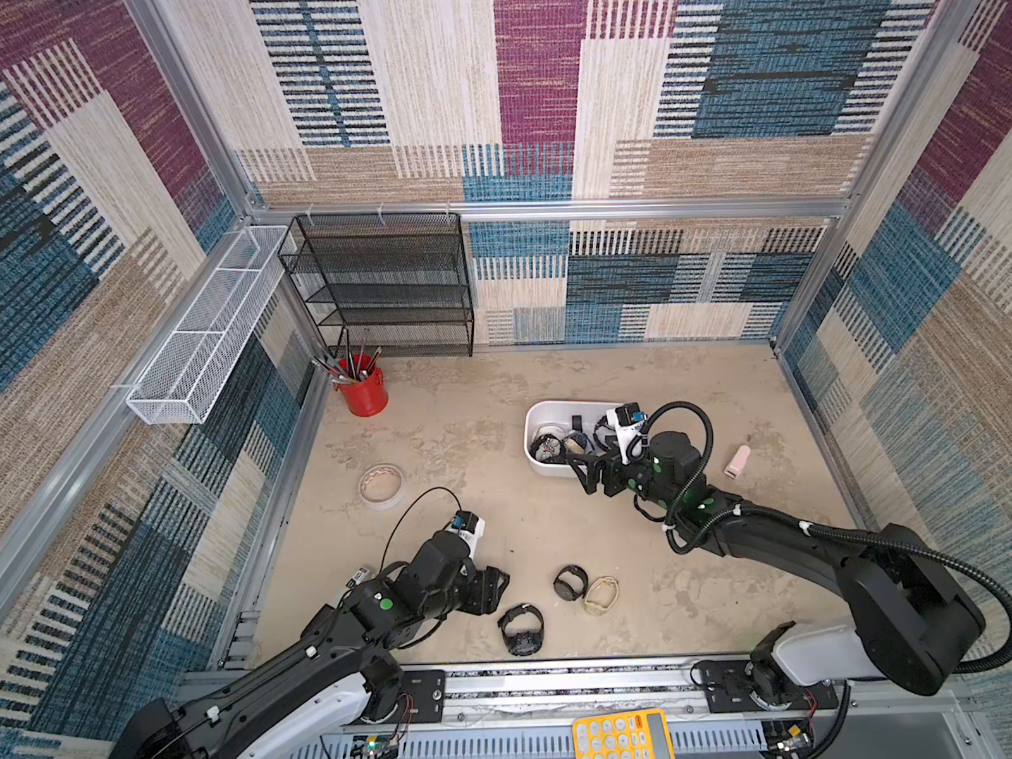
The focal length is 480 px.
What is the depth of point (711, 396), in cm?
113.8
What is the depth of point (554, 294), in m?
1.154
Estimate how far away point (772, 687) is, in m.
0.656
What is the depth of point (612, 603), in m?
0.824
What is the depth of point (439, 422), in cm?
108.6
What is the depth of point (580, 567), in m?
0.864
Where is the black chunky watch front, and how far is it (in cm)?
(523, 642), 76.2 cm
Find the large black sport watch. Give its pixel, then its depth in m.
(546, 447), 1.023 m
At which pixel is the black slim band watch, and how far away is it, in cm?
(571, 582), 86.2 cm
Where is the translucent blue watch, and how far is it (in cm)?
(575, 443), 98.1 cm
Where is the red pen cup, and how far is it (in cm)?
(367, 396), 110.0 cm
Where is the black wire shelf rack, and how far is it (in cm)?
(395, 284), 111.8 cm
